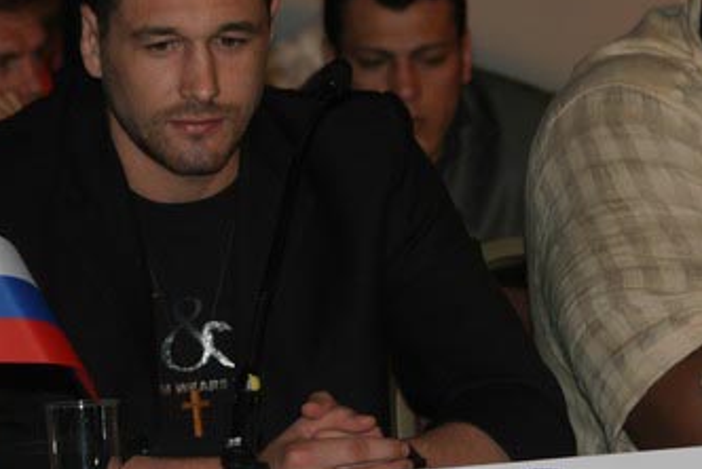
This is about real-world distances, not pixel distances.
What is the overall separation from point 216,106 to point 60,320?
35 centimetres

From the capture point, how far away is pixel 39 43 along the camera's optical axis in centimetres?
987

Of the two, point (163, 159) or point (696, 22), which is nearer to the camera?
point (163, 159)

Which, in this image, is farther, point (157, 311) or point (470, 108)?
point (470, 108)

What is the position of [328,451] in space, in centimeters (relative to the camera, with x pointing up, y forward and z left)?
(-24, 450, 3)

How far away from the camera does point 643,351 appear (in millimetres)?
5609

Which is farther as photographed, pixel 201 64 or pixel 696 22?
pixel 696 22

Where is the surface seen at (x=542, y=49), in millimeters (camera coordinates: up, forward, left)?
(506, 10921, -524)

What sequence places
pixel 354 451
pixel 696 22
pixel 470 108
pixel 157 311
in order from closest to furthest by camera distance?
pixel 354 451
pixel 157 311
pixel 696 22
pixel 470 108

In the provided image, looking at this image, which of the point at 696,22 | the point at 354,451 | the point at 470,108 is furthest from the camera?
the point at 470,108

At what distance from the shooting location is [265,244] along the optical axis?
541cm

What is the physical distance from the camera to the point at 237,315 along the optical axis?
5.30 m

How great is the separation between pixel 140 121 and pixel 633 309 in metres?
0.87

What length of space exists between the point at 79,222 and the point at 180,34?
330 millimetres

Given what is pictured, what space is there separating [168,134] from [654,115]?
1.22m

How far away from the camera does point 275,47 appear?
10739mm

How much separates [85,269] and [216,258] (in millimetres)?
257

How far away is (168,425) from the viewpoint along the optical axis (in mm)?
5214

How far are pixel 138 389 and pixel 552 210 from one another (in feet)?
3.82

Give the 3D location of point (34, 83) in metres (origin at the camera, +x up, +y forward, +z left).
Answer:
(0.37, 9.83, 0.78)

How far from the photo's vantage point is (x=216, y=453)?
204 inches

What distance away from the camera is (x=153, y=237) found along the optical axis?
5.48 m

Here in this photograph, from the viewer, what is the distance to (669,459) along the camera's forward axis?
3.73 meters
